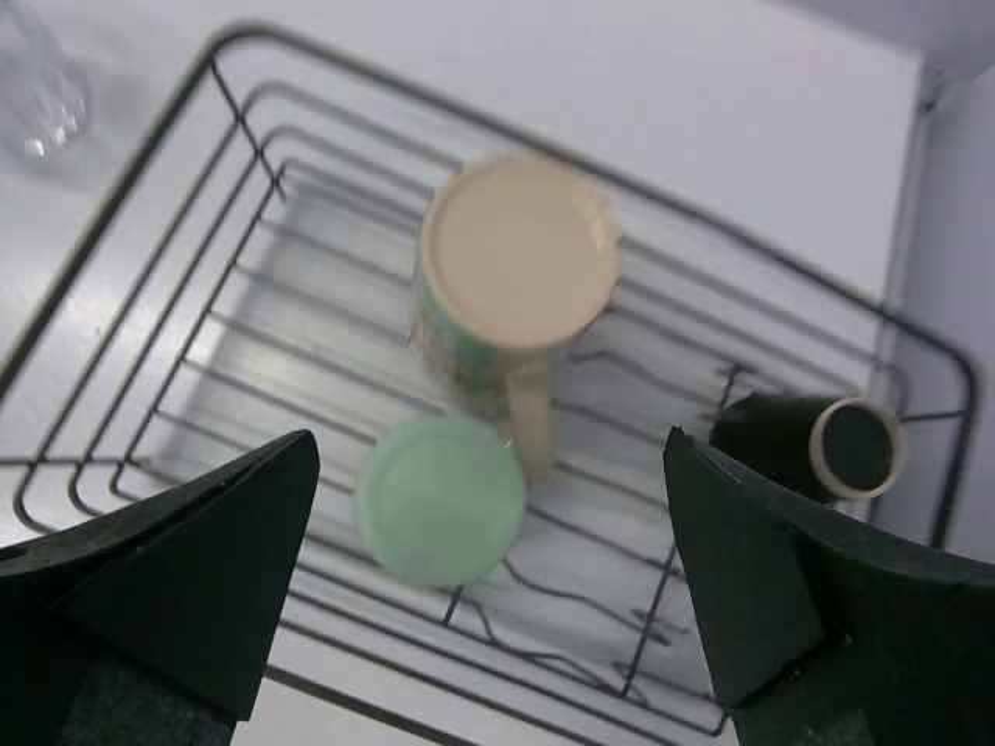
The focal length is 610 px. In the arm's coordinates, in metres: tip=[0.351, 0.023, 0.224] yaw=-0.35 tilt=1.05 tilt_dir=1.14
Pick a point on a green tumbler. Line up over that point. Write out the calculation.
Green tumbler: at (439, 499)
Spot straight below the gripper: (469, 454)
Error right in the picture ≈ -0.010 m
Error up in the picture ≈ -0.015 m
Picture right, in the arm's axes = (cos(yaw), sin(yaw)) = (cos(-0.35), sin(-0.35)) = (0.939, -0.343)
Picture up, in the arm's axes = (-sin(yaw), cos(yaw)) = (0.343, 0.939)
Move = error right × picture right + error up × picture up = -0.010 × (0.939, -0.343) + (-0.015) × (0.343, 0.939) = (-0.015, -0.011) m
Target = tip + move = (0.351, 0.023) + (-0.015, -0.011) = (0.336, 0.012) m
Distance to move = √((-0.015)² + (-0.011)²) = 0.019 m
Already lined up (within 0.02 m)? 0.019 < 0.02, so yes
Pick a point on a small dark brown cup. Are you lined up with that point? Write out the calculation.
Small dark brown cup: at (809, 445)
Spot straight below the gripper: (469, 454)
Error right in the picture ≈ 0.167 m
Error up in the picture ≈ 0.006 m
Picture right, in the arm's axes = (cos(yaw), sin(yaw)) = (cos(-0.35), sin(-0.35)) = (0.939, -0.343)
Picture up, in the arm's axes = (-sin(yaw), cos(yaw)) = (0.343, 0.939)
Move = error right × picture right + error up × picture up = 0.167 × (0.939, -0.343) + 0.006 × (0.343, 0.939) = (0.159, -0.052) m
Target = tip + move = (0.351, 0.023) + (0.159, -0.052) = (0.510, -0.029) m
Distance to move = √(0.159² + (-0.052)²) = 0.167 m
Lined up (within 0.02 m)? 0.167 ≥ 0.02, so no
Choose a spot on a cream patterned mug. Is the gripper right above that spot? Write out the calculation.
Cream patterned mug: at (518, 257)
Spot straight below the gripper: (469, 454)
Error right in the picture ≈ 0.017 m
Error up in the picture ≈ 0.071 m
Picture right, in the arm's axes = (cos(yaw), sin(yaw)) = (cos(-0.35), sin(-0.35)) = (0.939, -0.343)
Picture up, in the arm's axes = (-sin(yaw), cos(yaw)) = (0.343, 0.939)
Move = error right × picture right + error up × picture up = 0.017 × (0.939, -0.343) + 0.071 × (0.343, 0.939) = (0.040, 0.061) m
Target = tip + move = (0.351, 0.023) + (0.040, 0.061) = (0.391, 0.084) m
Distance to move = √(0.040² + 0.061²) = 0.073 m
Lined up (within 0.02 m)? 0.073 ≥ 0.02, so no
